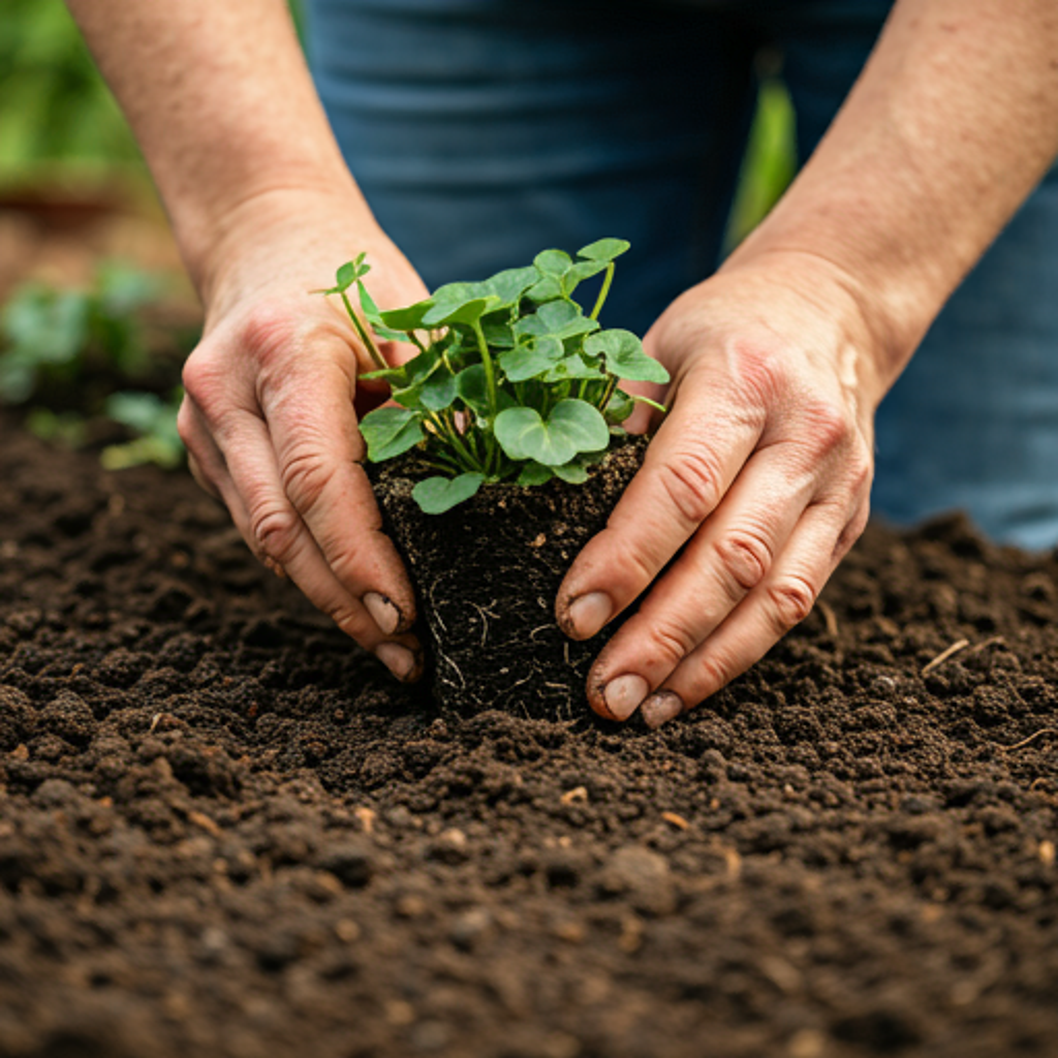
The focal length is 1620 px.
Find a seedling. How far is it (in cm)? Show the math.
Pixel: (503, 377)
Edge pixels: (362, 422), (656, 360)
Span in pixels = √((656 − 362)² + (422 − 360)²) = 300 px
True span ≈ 9.9 cm
Depth = focal length × true span / span in pixels = 1620 × 9.9 / 300 = 53.5 cm
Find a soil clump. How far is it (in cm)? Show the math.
Pixel: (505, 585)
Edge pixels: (492, 707), (513, 486)
Span in pixels = √((513 − 492)² + (707 − 486)²) = 222 px
True span ≈ 7.6 cm
Depth = focal length × true span / span in pixels = 1620 × 7.6 / 222 = 55.5 cm
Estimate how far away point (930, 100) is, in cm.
60.9
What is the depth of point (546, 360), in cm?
51.8
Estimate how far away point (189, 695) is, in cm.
58.7
